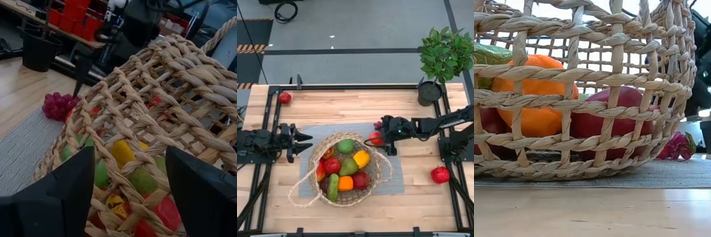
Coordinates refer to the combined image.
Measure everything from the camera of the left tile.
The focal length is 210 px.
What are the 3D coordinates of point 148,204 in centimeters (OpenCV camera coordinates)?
(1.8, 5.3, 13.0)

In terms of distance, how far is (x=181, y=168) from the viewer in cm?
8.7

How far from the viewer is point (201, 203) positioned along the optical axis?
0.237ft

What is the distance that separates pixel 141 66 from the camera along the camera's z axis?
19.4 centimetres

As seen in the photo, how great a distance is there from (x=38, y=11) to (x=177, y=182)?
2.781 meters

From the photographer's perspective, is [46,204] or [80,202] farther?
[80,202]

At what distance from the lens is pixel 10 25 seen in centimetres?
433.2

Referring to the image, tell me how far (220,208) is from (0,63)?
681 millimetres

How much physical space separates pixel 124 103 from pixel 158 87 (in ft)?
0.097

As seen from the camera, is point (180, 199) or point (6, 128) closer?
point (180, 199)

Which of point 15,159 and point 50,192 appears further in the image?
point 15,159

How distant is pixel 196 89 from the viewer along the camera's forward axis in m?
0.157

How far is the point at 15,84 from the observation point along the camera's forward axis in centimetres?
52.7

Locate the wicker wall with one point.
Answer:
(198, 118)

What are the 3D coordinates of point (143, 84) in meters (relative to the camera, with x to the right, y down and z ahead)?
(0.022, -0.029, 0.185)

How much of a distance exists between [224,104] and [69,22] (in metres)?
2.410

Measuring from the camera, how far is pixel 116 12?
2.430 meters

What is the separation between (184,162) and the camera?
8.5 cm
